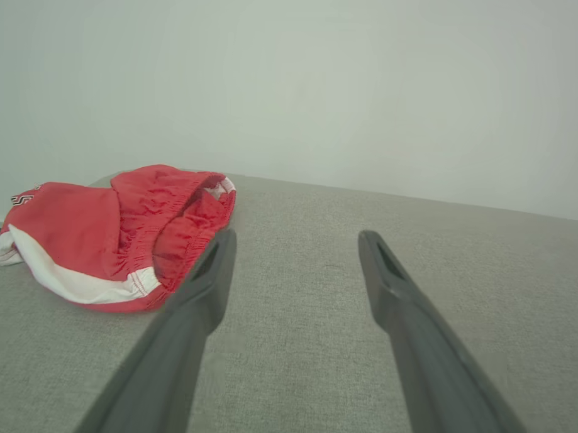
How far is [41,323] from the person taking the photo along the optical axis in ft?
0.725

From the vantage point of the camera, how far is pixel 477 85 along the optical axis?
1.939 feet

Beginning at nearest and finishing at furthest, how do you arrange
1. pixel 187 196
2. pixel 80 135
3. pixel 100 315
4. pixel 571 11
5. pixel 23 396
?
pixel 23 396 → pixel 100 315 → pixel 187 196 → pixel 571 11 → pixel 80 135

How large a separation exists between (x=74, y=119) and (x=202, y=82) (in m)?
0.310

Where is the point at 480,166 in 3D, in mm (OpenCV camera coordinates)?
(419, -109, 659)

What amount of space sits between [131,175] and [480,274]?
0.407 m

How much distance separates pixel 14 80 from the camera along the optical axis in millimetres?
632

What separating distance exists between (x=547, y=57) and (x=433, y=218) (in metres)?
0.446

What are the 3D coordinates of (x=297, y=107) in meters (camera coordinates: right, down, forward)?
(0.018, -0.224, 0.628)

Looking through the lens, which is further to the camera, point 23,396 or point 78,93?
point 78,93

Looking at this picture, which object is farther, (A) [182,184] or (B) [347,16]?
(B) [347,16]

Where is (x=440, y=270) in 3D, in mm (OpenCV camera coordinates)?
(156, 56, 308)

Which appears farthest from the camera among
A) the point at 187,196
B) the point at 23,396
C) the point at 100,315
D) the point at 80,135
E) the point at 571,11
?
the point at 80,135

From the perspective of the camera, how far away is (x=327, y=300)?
259 mm

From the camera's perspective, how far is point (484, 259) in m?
0.334

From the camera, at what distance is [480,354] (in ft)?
0.745

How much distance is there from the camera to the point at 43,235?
0.849 ft

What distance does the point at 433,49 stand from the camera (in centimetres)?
57.0

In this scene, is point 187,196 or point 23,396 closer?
point 23,396

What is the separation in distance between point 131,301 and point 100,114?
0.593 metres

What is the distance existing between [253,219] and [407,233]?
0.188 m

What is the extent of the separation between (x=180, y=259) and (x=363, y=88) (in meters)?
0.505

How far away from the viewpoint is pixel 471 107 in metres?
0.609
